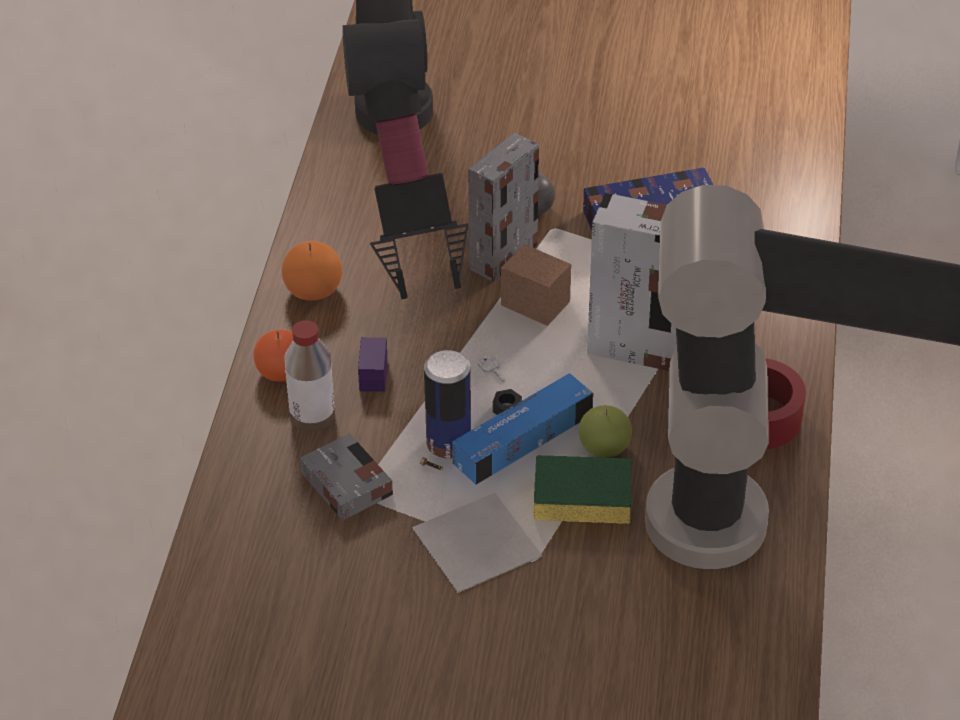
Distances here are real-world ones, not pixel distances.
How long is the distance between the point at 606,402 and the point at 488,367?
0.504 feet

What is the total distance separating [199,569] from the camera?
2.365 m

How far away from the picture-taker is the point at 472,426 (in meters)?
2.520

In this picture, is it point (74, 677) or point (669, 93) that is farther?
point (74, 677)

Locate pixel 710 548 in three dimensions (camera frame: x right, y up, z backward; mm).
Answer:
(255, -209, -2337)

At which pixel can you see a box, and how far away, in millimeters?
(521,428), 2463 millimeters

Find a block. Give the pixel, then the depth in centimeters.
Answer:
[372,364], 254.3 centimeters

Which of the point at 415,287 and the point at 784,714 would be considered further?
the point at 415,287

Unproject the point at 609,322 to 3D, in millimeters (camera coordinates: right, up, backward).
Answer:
(157, 45, -2559)

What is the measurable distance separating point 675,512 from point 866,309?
381 mm

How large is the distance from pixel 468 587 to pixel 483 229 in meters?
0.521

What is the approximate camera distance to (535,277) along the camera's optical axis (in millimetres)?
2612

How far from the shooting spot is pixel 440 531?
2399mm

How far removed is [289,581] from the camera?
2352mm

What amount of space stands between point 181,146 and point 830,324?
2030 mm

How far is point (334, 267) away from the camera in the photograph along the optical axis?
264.6cm

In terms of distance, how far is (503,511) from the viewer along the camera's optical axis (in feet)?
7.940

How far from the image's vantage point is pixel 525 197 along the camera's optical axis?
2.672m

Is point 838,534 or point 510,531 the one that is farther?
point 838,534
